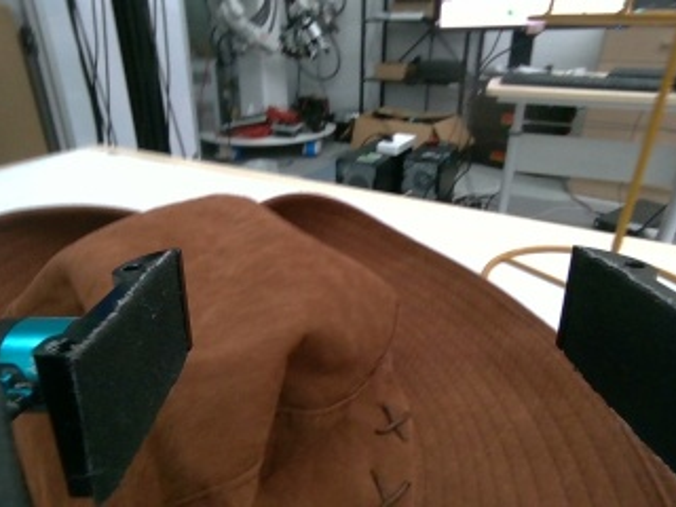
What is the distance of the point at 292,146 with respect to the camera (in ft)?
10.048

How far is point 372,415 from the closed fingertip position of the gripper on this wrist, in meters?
0.103

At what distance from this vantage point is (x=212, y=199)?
0.661ft

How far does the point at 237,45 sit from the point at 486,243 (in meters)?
2.761

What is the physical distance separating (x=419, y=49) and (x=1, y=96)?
96.79 inches

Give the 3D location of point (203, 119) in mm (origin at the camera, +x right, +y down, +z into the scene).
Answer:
(-854, -853, 2890)

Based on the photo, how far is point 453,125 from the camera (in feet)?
8.407

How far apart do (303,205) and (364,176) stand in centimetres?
131.5

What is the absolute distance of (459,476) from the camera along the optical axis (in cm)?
18.0

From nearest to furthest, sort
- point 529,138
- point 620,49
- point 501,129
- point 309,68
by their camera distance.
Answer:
point 529,138 → point 620,49 → point 501,129 → point 309,68

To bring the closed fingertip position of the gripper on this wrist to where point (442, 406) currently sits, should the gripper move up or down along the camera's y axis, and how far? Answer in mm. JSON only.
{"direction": "down", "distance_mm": 65}

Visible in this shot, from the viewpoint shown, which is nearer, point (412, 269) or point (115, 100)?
point (412, 269)

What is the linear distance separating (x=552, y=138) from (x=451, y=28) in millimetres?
555

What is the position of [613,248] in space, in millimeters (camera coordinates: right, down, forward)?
(180, -3, 304)

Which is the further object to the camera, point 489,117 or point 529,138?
point 489,117

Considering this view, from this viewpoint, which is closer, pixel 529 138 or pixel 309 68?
pixel 529 138

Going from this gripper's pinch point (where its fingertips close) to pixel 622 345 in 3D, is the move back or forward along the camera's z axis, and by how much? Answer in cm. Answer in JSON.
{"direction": "back", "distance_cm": 2.9}

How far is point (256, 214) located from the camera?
18.8cm

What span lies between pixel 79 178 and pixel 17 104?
138.3 cm

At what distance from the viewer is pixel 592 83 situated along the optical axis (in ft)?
4.335

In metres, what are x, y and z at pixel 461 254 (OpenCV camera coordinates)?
(0.104, 0.001, 0.391)

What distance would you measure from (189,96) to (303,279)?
224.7 centimetres

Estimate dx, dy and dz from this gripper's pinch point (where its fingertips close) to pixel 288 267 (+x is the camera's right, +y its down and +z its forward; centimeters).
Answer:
(-2.3, -0.2, 4.6)

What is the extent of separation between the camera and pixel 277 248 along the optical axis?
164mm

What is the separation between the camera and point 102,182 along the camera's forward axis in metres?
0.561

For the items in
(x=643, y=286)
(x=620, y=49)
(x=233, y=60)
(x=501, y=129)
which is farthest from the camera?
(x=233, y=60)

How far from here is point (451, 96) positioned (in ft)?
9.741
